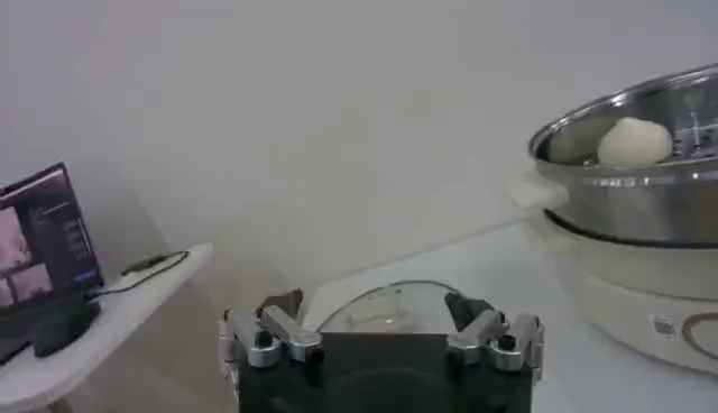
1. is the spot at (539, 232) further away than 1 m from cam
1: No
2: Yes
1
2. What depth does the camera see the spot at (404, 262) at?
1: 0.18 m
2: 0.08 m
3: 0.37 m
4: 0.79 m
4
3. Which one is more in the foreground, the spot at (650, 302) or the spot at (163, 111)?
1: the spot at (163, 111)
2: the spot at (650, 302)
2
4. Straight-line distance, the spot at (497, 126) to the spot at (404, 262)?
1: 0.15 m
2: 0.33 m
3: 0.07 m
2
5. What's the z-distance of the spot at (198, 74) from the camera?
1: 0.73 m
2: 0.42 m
1
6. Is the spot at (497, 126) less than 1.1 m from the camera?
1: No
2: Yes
2
